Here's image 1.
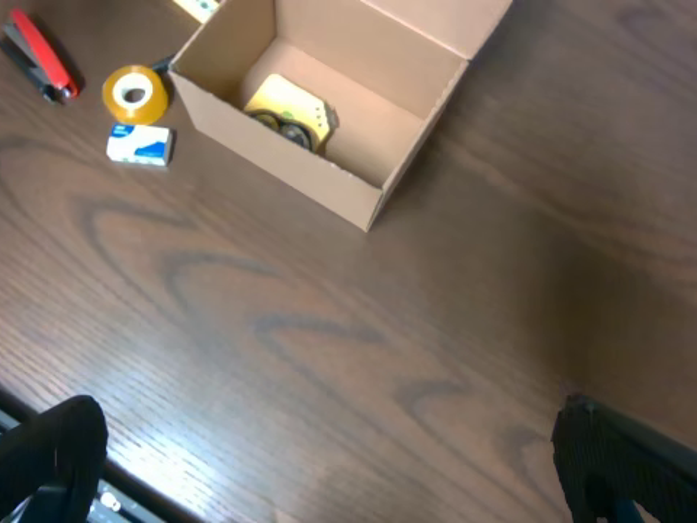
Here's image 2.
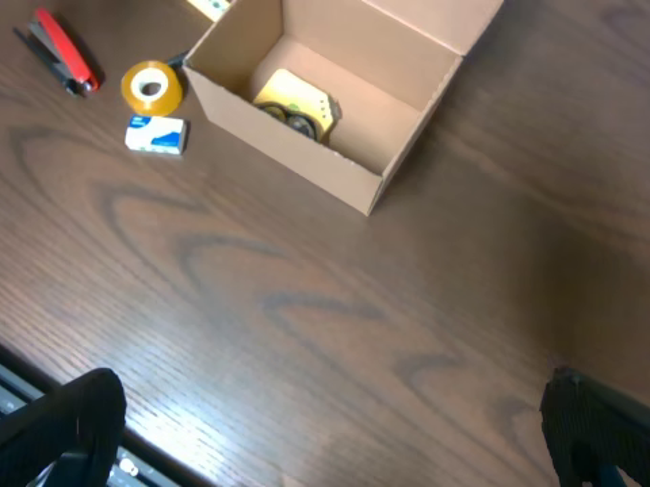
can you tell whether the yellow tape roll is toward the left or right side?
left
